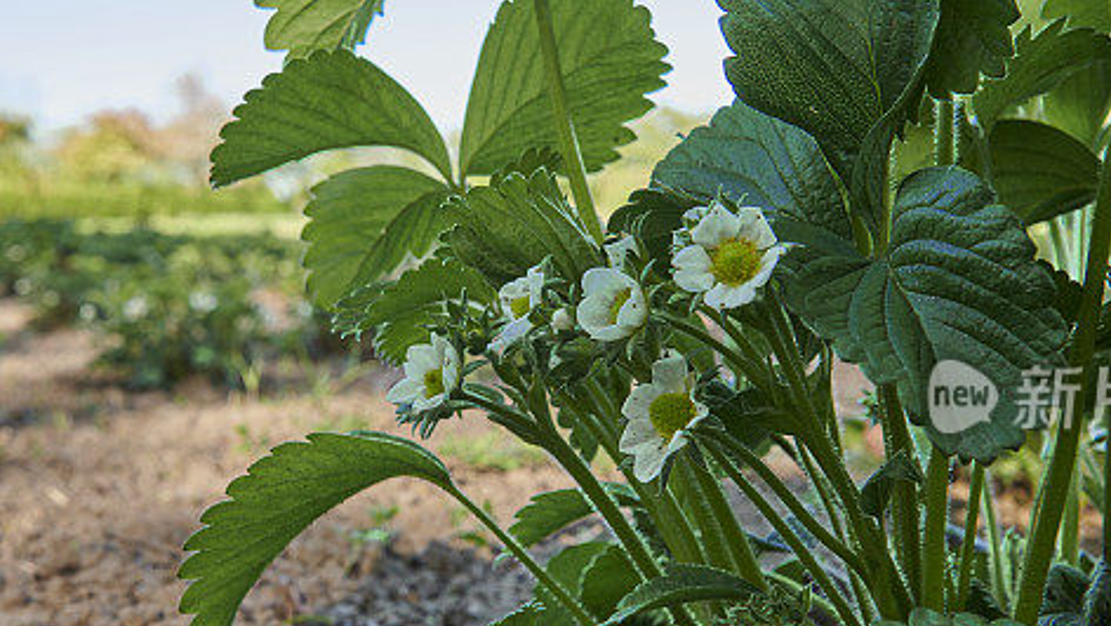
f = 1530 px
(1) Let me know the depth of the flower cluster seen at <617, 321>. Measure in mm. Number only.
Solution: 349
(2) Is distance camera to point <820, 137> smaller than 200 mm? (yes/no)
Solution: no
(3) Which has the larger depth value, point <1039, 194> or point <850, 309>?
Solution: point <1039, 194>
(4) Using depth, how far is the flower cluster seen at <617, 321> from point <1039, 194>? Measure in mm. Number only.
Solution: 148
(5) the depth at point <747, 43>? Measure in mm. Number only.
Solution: 366
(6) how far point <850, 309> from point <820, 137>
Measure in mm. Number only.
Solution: 51
